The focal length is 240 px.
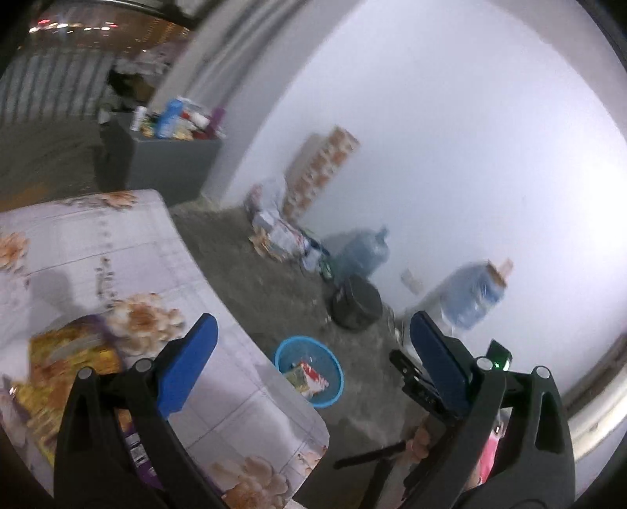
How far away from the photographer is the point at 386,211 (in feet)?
5.08

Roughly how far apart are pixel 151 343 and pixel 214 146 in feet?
3.71

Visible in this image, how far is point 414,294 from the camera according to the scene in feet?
5.29

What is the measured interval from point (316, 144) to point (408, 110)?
69.6 centimetres

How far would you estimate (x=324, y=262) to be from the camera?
159.6 cm

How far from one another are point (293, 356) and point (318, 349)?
0.289 feet

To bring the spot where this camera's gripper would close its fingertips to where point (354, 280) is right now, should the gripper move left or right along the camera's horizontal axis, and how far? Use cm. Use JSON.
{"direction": "right", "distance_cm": 21.9}

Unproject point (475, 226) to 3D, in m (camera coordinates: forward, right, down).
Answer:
(1.332, 1.066, -0.152)

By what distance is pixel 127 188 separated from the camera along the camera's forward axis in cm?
76.1

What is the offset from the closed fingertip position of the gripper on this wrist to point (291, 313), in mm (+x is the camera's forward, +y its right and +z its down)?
(1006, -113, 274)

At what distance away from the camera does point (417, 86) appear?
124.5cm

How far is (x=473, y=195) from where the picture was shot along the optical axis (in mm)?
1293

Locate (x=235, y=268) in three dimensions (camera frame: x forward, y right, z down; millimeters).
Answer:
(1134, -390, 91)

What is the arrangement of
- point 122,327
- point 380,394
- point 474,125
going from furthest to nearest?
point 474,125 > point 380,394 > point 122,327

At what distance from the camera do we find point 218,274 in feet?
3.40

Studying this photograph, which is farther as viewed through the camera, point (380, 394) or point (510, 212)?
point (510, 212)

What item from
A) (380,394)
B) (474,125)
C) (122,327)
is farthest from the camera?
(474,125)

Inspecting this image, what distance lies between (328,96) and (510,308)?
1.97 m

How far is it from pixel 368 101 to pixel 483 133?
82.1 centimetres

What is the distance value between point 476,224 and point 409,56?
1272 mm

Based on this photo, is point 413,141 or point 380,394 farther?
point 413,141

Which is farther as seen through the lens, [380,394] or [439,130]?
[439,130]

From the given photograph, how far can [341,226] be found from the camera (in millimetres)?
1695

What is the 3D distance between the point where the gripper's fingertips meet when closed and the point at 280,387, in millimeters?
254

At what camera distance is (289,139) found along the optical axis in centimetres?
143.6

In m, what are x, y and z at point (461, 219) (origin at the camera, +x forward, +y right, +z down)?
(1.366, 0.960, -0.195)

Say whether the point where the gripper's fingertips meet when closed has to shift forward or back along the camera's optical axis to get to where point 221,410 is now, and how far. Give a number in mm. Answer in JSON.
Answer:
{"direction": "forward", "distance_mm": 99}
